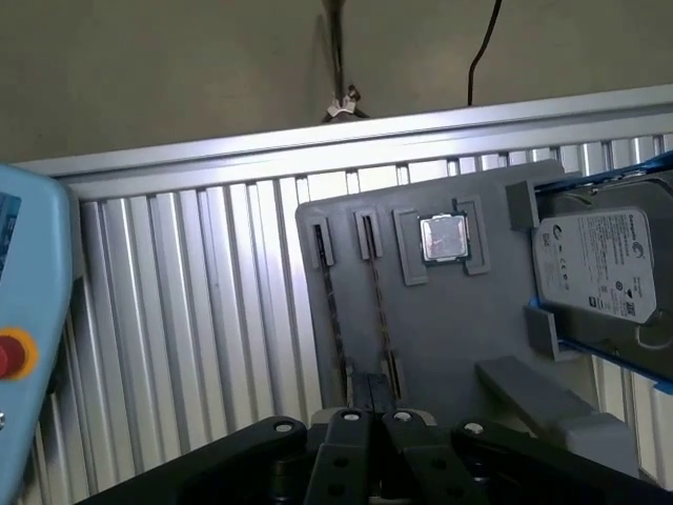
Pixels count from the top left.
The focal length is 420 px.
A lid slides in horizontally and hides the processor chip located at (443, 236) only after hiding the silver hard drive located at (598, 258). From which side of the image does it enter: right or left?
Right.
Which side of the silver hard drive located at (598, 258) needs a block so the processor chip located at (443, 236) can't slide sideways into it, right or left, from the camera's view?
Left.
